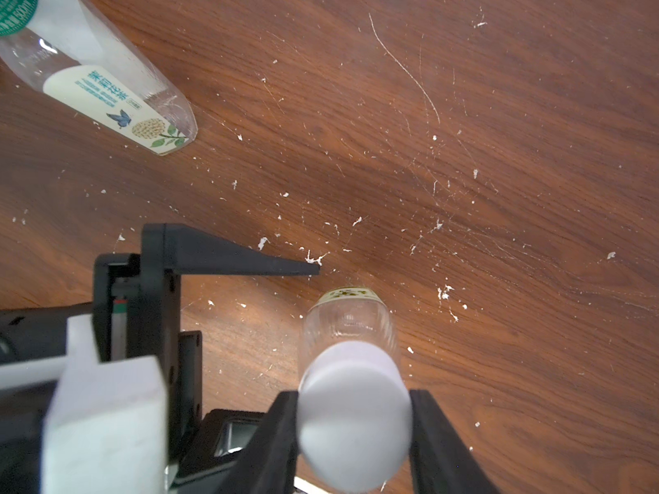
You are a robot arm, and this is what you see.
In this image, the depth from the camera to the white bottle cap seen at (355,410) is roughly 0.088 meters.
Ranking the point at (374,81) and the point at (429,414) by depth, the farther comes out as the point at (374,81).
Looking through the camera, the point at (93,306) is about 0.126 meters away.
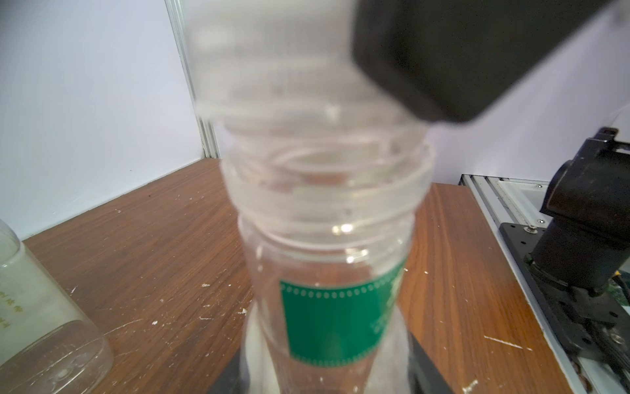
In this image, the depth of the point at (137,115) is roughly 0.510 meters.
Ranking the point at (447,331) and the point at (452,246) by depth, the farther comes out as the point at (452,246).
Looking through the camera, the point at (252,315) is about 0.094 meters away.
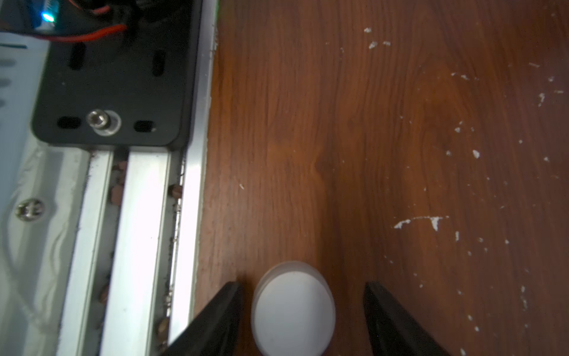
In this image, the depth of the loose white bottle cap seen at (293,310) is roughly 0.093 meters.
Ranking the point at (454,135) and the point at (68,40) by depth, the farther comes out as the point at (454,135).
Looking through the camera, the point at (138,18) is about 0.115 meters away.
